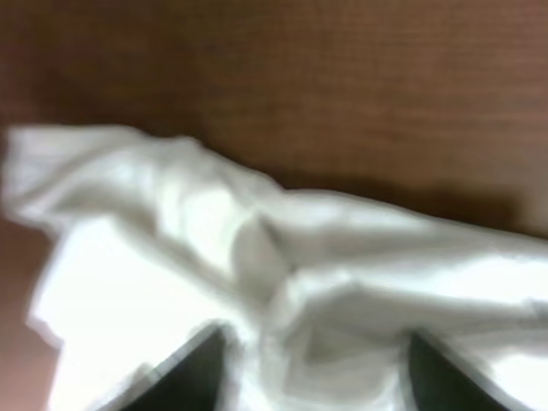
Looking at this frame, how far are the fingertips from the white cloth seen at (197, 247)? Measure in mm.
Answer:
Looks like 95 mm.
